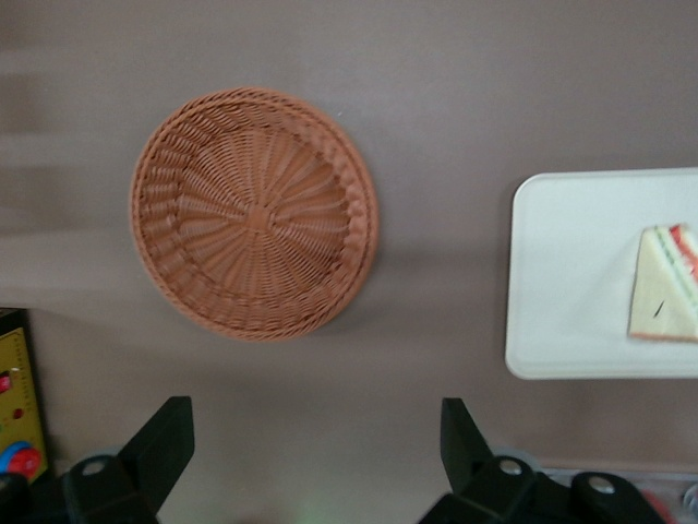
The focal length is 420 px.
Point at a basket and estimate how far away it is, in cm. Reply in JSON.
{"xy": [254, 213], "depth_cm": 53.0}
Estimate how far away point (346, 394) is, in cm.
59.6
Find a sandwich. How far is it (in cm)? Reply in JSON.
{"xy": [663, 285], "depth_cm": 52.7}
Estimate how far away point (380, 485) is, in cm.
62.8
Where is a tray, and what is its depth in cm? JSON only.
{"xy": [567, 283], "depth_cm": 53.5}
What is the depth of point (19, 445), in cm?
58.6
